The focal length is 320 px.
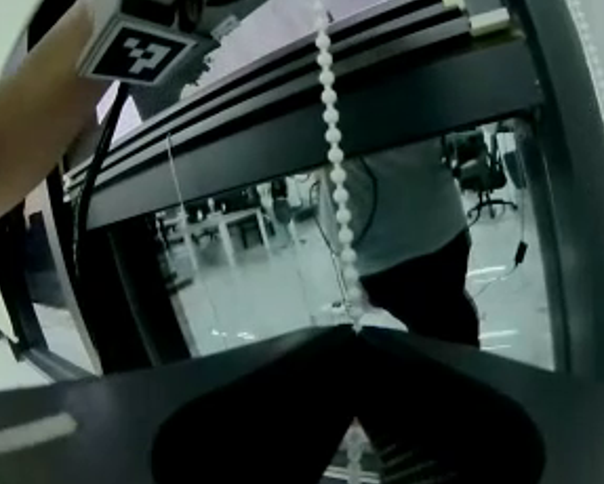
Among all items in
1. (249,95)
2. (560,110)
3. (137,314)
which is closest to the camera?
(560,110)

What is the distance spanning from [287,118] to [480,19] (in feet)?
0.693

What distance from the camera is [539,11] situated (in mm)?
145

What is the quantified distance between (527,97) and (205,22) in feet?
0.821

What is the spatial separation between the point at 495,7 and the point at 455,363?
0.865 feet

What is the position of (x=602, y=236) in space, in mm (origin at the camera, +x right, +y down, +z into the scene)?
(217, 7, 173)

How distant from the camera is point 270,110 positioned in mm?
323

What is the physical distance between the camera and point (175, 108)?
398mm

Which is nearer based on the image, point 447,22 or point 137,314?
point 447,22

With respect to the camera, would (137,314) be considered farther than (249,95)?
Yes

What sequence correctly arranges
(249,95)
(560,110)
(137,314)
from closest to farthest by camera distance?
(560,110), (249,95), (137,314)

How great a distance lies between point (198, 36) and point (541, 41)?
0.232m

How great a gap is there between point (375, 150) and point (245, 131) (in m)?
0.157

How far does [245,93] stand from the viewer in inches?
12.89

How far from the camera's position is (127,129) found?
47.4 centimetres

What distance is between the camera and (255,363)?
0.077 meters

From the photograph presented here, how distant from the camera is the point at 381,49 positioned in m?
0.239

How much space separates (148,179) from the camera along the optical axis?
46.8cm

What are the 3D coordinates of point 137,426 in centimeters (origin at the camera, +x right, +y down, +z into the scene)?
(-2.8, 3.1, 5.0)

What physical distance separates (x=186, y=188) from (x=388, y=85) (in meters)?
0.300

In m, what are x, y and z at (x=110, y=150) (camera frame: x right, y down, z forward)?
(-0.328, -0.140, 0.498)

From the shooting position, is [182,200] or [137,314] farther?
[137,314]

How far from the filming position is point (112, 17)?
0.124 m
